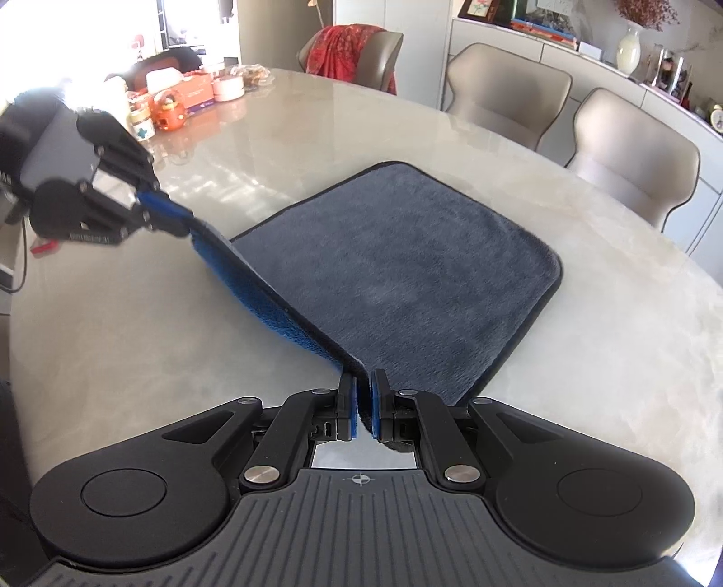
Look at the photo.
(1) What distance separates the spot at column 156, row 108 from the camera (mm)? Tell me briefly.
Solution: The range from the camera to the spot at column 156, row 108 is 542 mm.
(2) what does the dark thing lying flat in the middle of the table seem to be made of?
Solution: soft fabric, like a towel
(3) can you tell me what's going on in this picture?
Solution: two robot grippers are holding a dark blue-gray cloth by its edge over a shiny light-colored table, with chairs and white cabinets in the background.
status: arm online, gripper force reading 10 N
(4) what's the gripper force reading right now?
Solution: 10 N
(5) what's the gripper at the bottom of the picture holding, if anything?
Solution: the edge of a dark blue-gray cloth
